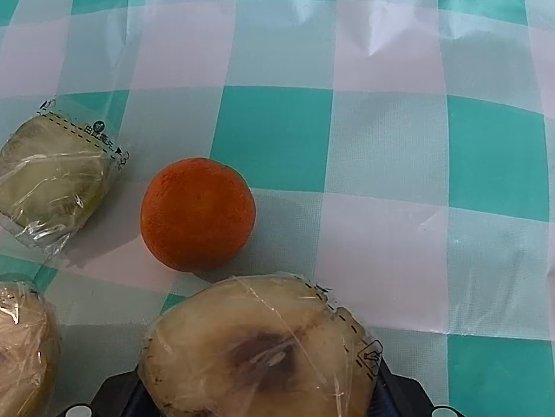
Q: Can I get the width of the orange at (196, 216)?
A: 4 centimeters
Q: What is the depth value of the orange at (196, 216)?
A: 13 centimeters
